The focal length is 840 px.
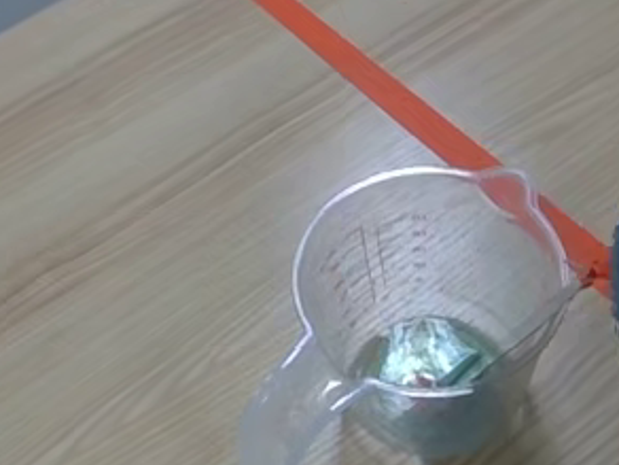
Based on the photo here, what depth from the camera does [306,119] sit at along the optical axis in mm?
471

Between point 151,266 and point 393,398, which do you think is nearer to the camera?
point 393,398

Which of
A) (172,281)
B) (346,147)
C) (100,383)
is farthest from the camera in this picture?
(346,147)

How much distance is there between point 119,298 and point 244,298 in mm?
66

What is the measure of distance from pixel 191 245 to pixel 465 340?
14.7 cm

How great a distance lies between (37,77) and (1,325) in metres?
0.191

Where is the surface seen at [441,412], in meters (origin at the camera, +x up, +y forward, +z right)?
(-0.060, 0.289, 0.044)

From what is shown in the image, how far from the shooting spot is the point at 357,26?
1.678 ft

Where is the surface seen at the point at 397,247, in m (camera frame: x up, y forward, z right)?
(-0.006, 0.351, 0.035)

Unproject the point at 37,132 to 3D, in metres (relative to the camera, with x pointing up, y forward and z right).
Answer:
(0.062, 0.503, -0.170)

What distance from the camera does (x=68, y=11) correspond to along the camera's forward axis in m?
0.572

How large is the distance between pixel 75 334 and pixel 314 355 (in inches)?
6.64

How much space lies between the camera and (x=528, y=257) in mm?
313

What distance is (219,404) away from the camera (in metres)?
0.377

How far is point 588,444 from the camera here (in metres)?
0.344

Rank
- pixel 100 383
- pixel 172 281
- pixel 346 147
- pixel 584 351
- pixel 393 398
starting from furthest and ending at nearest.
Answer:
pixel 346 147 > pixel 172 281 > pixel 100 383 > pixel 584 351 > pixel 393 398

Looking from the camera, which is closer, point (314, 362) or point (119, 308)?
point (314, 362)

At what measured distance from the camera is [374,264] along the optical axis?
0.356m

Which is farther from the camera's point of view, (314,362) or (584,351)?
(584,351)

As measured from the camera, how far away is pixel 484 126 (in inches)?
17.64

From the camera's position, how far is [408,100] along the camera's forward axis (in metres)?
0.468

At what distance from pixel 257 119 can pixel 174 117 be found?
5.2cm

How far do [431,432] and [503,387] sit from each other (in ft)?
0.108
